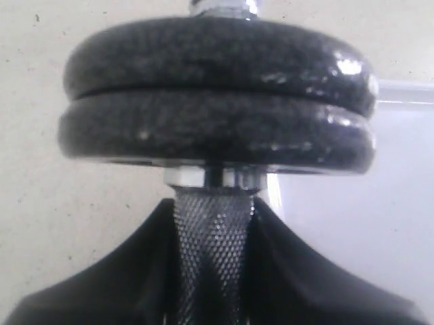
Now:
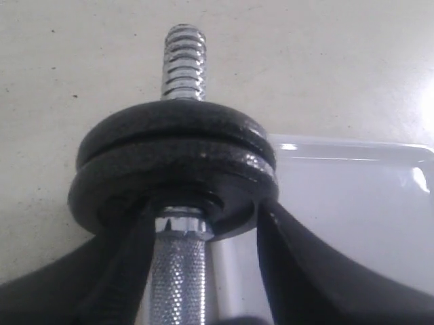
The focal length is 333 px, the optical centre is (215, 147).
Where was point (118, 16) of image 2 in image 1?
out of view
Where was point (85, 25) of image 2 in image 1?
out of view
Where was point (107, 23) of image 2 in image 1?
out of view
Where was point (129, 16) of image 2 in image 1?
out of view
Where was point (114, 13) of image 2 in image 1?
out of view
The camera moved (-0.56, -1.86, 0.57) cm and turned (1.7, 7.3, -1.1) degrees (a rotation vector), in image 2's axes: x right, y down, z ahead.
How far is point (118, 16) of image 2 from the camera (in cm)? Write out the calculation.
Same point in image 1: out of view, so can't triangulate
Depth by eye ≈ 24.2 cm
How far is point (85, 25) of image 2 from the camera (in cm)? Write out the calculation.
Same point in image 1: out of view, so can't triangulate
Depth by eye ≈ 22.8 cm
